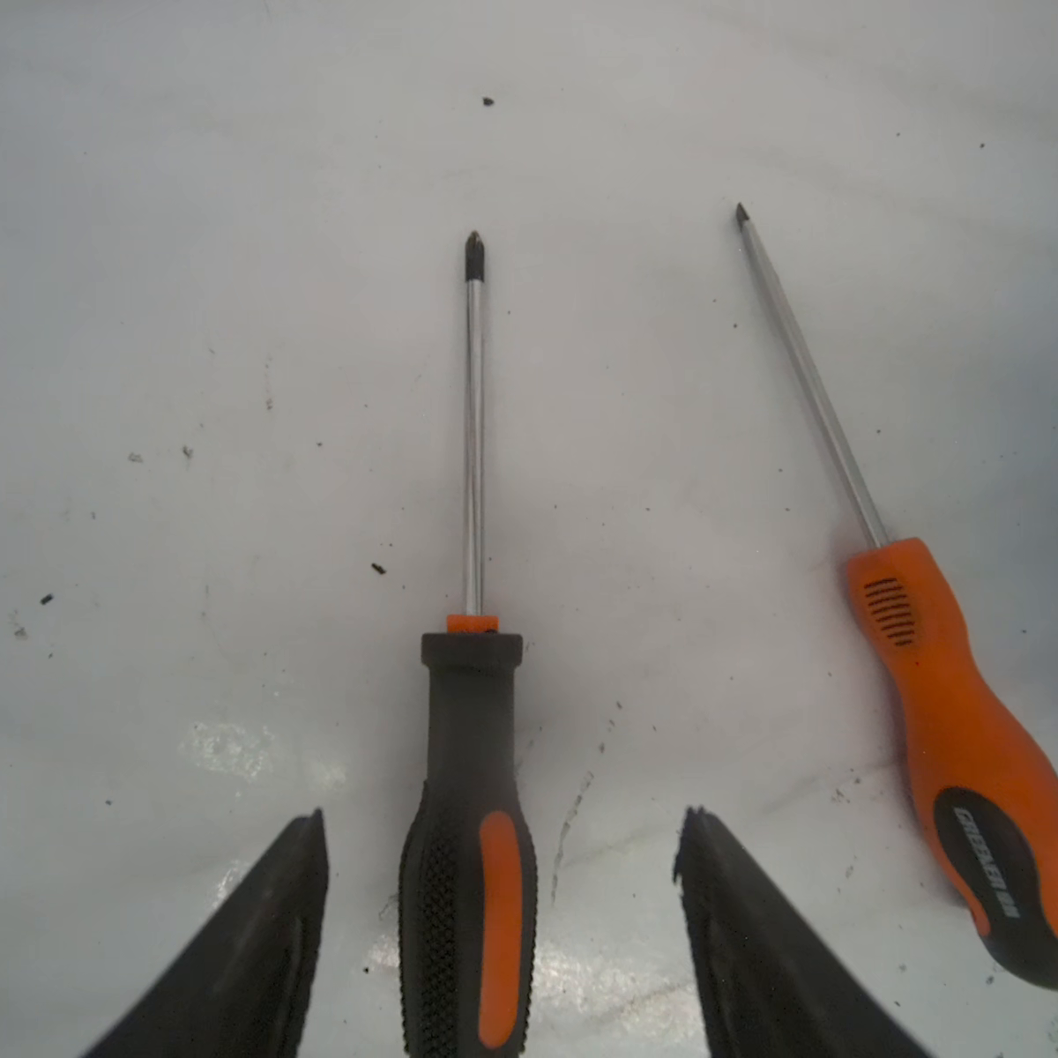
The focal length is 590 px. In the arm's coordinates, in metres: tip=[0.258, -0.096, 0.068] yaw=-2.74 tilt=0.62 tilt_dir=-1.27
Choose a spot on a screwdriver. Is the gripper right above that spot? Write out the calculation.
Screwdriver: at (1000, 824)
Where the gripper would land: (489, 785)
Gap right in the picture: about 0.118 m
Gap up in the picture: about -0.010 m
Picture right, in the arm's axes = (cos(yaw), sin(yaw)) = (cos(-2.74), sin(-2.74)) = (-0.920, -0.391)
Picture up, in the arm's axes = (-sin(yaw), cos(yaw)) = (0.391, -0.920)
Move = gap right * picture right + gap up * picture up = 0.118 * (-0.920, -0.391) + (-0.010) * (0.391, -0.920) = (-0.112, -0.037) m
Target = tip + move = (0.258, -0.096) + (-0.112, -0.037) = (0.146, -0.133) m
Distance to move = sqrt((-0.112)^2 + (-0.037)^2) = 0.118 m
Lined up (within 0.02 m)? 0.118 >= 0.02, so no
